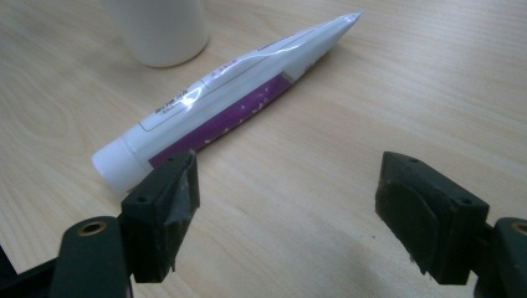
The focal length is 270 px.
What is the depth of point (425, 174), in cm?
7.5
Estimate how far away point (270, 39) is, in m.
0.234
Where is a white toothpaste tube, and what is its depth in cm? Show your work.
Pixel: (231, 93)
Edges: (215, 69), (246, 118)
Apparent size = √((246 - 215)² + (118 - 69)²) = 58 px
Actual size ≈ 3.6 cm
Depth = focal length · actual size / apparent size = 270 · 3.6 / 58 = 16.8 cm
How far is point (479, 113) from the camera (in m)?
0.163
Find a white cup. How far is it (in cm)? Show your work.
Pixel: (162, 25)
Edges: (121, 33), (206, 33)
Apparent size = 206 - 121 = 85 px
Actual size ≈ 6.6 cm
Depth = focal length · actual size / apparent size = 270 · 6.6 / 85 = 21.0 cm
